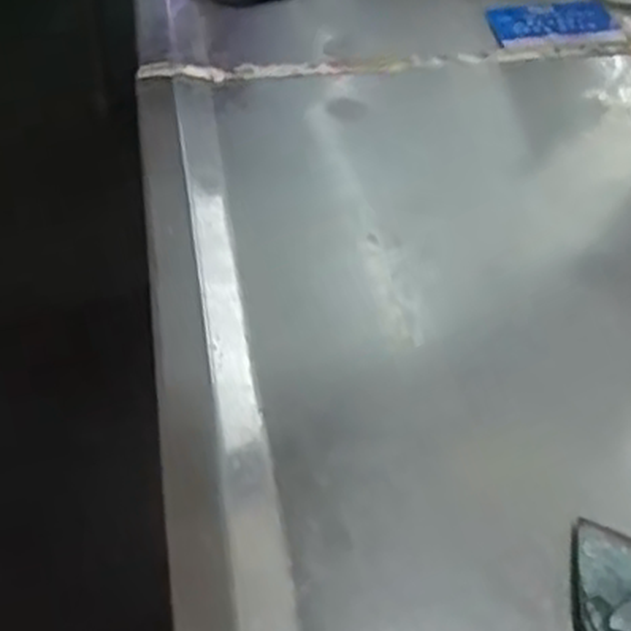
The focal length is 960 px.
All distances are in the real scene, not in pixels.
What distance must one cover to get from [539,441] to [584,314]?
0.089 metres

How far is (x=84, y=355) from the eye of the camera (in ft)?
3.729

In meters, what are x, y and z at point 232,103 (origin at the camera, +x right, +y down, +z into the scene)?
(-0.051, -0.129, 0.571)

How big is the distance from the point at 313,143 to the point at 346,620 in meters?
0.285

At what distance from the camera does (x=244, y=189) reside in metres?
0.511

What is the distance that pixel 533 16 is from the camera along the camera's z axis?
65.5 centimetres

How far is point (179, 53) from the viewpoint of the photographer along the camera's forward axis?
59.1 cm

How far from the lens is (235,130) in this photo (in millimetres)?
549

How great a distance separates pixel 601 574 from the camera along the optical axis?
36.5cm

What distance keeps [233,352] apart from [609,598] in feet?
0.595

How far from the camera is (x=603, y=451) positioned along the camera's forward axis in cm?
64.8

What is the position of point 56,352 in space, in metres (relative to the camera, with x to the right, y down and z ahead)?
(-0.312, 0.044, 1.133)

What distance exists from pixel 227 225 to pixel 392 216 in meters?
0.090

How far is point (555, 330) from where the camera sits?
63.7 centimetres

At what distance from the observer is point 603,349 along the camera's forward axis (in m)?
0.639

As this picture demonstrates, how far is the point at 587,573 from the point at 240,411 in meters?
0.148

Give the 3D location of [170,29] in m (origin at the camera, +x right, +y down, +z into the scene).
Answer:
(-0.091, -0.180, 0.585)

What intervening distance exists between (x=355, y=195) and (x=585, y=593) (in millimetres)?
242
